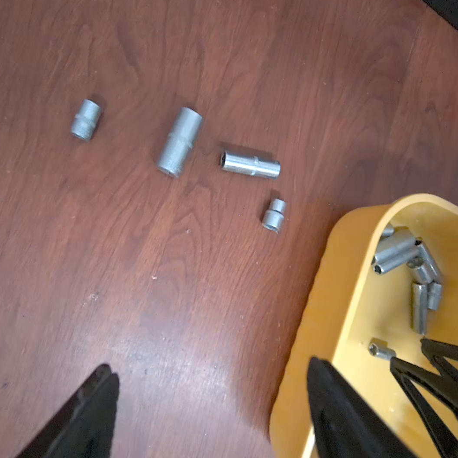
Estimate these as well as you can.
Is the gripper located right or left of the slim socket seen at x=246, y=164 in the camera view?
left
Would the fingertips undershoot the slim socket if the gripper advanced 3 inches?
yes
